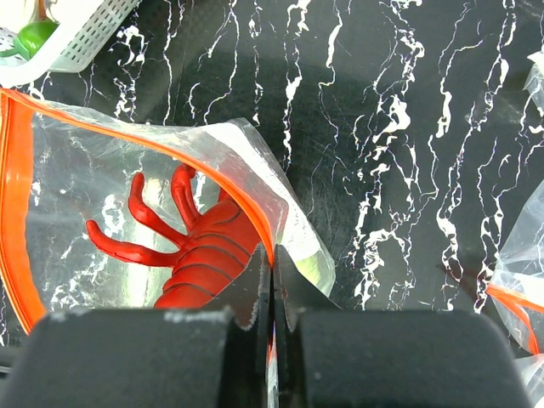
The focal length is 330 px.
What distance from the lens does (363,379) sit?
0.03m

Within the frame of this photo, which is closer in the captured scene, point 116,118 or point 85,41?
point 85,41

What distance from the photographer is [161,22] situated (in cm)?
36.9

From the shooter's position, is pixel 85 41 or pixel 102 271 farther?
pixel 102 271

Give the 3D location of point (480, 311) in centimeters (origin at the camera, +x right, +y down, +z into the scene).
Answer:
(24.7, 12.5, 39.6)

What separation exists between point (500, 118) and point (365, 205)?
0.18m

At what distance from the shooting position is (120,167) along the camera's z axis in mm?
380

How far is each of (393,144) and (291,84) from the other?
134mm

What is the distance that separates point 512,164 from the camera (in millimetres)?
383

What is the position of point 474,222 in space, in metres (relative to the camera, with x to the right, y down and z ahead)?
(0.234, 0.017, 0.388)

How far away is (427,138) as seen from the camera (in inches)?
14.99

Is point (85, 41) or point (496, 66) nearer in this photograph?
point (85, 41)

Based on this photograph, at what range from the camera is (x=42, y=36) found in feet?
0.96

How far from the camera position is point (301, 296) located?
8.8cm

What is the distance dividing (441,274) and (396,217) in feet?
0.29

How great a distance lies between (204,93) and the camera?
0.38 metres

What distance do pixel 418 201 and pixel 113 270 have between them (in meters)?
0.37

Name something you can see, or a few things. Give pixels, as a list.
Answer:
- zipper [12, 204]
- lobster [204, 255]
